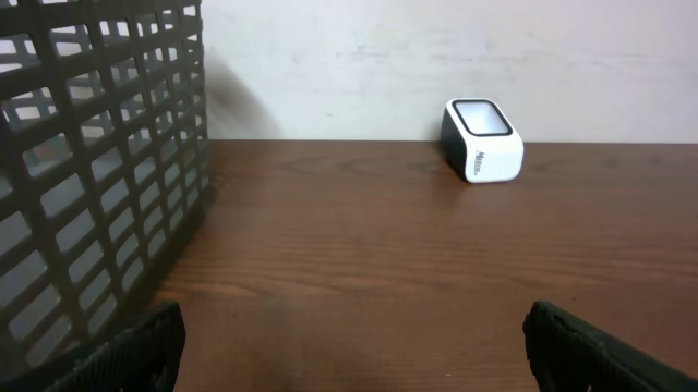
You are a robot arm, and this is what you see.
Work out how much farther point x=649, y=51 lies from the camera than point x=570, y=220 does. Answer in centimetres.
14.4 centimeters.

the depth at point x=190, y=22, in centimetres?
30.2 centimeters.

the depth at point x=157, y=45, in centimetres?
25.2 centimeters.

What's the depth to point x=425, y=51, in centimetres?
55.9 centimeters.

Need the farther of point x=345, y=126 and point x=40, y=126 from the camera.
Point x=345, y=126.

Can you estimate how far point x=425, y=51 is from point x=157, y=45, in centimetres?
41.8 centimeters.

